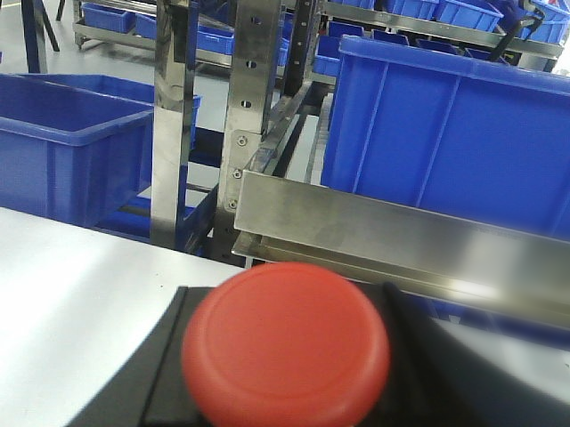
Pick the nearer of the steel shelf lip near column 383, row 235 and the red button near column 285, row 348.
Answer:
Between the steel shelf lip near column 383, row 235 and the red button near column 285, row 348, the one closer to the camera is the red button.
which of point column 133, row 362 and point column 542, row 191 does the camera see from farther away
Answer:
Between point column 133, row 362 and point column 542, row 191, the object deeper in the scene is point column 542, row 191.
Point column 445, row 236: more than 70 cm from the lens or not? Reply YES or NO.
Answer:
NO
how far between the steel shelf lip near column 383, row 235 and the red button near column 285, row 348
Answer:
Going straight from the steel shelf lip near column 383, row 235 to the red button near column 285, row 348 covers 39.5 cm.
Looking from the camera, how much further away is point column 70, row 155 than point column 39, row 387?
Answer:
With point column 39, row 387 set to zero depth, point column 70, row 155 sits at 20.6 cm.
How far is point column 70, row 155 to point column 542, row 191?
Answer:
The 3D distance between point column 70, row 155 and point column 542, row 191 comes to 57.3 cm.
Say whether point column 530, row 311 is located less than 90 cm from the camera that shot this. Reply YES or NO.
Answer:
YES
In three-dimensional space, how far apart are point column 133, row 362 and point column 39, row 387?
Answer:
Point column 133, row 362 and point column 39, row 387 are 38.8 cm apart.
